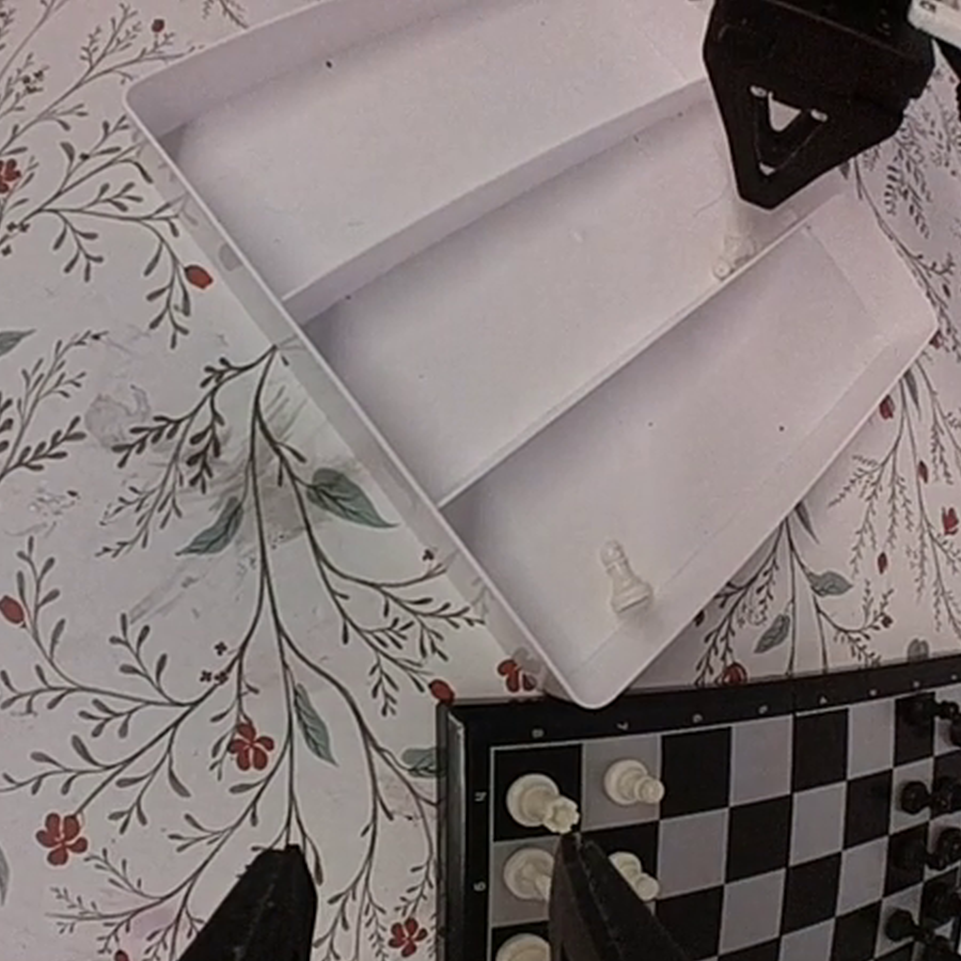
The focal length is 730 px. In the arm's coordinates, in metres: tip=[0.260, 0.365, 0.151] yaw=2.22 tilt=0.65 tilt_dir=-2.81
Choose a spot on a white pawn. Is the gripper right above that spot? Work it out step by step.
White pawn: pixel (534, 799)
Spot straight below the gripper: (324, 737)
Error right in the image: about 0.063 m
Error up in the image: about -0.020 m
Image right, in the arm's axes = (cos(yaw), sin(yaw)) = (cos(2.22), sin(2.22)) = (-0.605, 0.797)
Image up, in the arm's axes = (-sin(yaw), cos(yaw)) = (-0.797, -0.605)
Move = error right * image right + error up * image up = 0.063 * (-0.605, 0.797) + (-0.020) * (-0.797, -0.605) = (-0.022, 0.062) m
New position = tip + move = (0.260, 0.365) + (-0.022, 0.062) = (0.238, 0.427) m
Length of the move = sqrt((-0.022)^2 + 0.062^2) = 0.066 m
Lined up (within 0.02 m)? 0.066 >= 0.02, so no
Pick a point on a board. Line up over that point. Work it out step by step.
Board: pixel (778, 829)
Spot straight below the gripper: (324, 737)
Error right in the image: about 0.171 m
Error up in the image: about -0.052 m
Image right, in the arm's axes = (cos(yaw), sin(yaw)) = (cos(2.22), sin(2.22)) = (-0.605, 0.797)
Image up, in the arm's axes = (-sin(yaw), cos(yaw)) = (-0.797, -0.605)
Move = error right * image right + error up * image up = 0.171 * (-0.605, 0.797) + (-0.052) * (-0.797, -0.605) = (-0.062, 0.168) m
New position = tip + move = (0.260, 0.365) + (-0.062, 0.168) = (0.198, 0.533) m
Length of the move = sqrt((-0.062)^2 + 0.168^2) = 0.179 m
Lined up to begin with (within 0.02 m)? 0.179 >= 0.02, so no
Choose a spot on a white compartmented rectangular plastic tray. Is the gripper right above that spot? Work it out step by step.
White compartmented rectangular plastic tray: pixel (473, 201)
Spot straight below the gripper: (324, 737)
Error right in the image: about 0.054 m
Error up in the image: about 0.193 m
Image right, in the arm's axes = (cos(yaw), sin(yaw)) = (cos(2.22), sin(2.22)) = (-0.605, 0.797)
Image up, in the arm's axes = (-sin(yaw), cos(yaw)) = (-0.797, -0.605)
Move = error right * image right + error up * image up = 0.054 * (-0.605, 0.797) + 0.193 * (-0.797, -0.605) = (-0.186, -0.074) m
New position = tip + move = (0.260, 0.365) + (-0.186, -0.074) = (0.074, 0.291) m
Length of the move = sqrt((-0.186)^2 + (-0.074)^2) = 0.200 m
Lined up (within 0.02 m)? 0.200 >= 0.02, so no
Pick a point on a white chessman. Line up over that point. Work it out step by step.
White chessman: pixel (631, 594)
Spot straight below the gripper: (324, 737)
Error right in the image: about 0.107 m
Error up in the image: about 0.045 m
Image right, in the arm's axes = (cos(yaw), sin(yaw)) = (cos(2.22), sin(2.22)) = (-0.605, 0.797)
Image up, in the arm's axes = (-sin(yaw), cos(yaw)) = (-0.797, -0.605)
Move = error right * image right + error up * image up = 0.107 * (-0.605, 0.797) + 0.045 * (-0.797, -0.605) = (-0.101, 0.058) m
New position = tip + move = (0.260, 0.365) + (-0.101, 0.058) = (0.159, 0.423) m
Length of the move = sqrt((-0.101)^2 + 0.058^2) = 0.116 m
Lined up to begin with (within 0.02 m)? 0.116 >= 0.02, so no
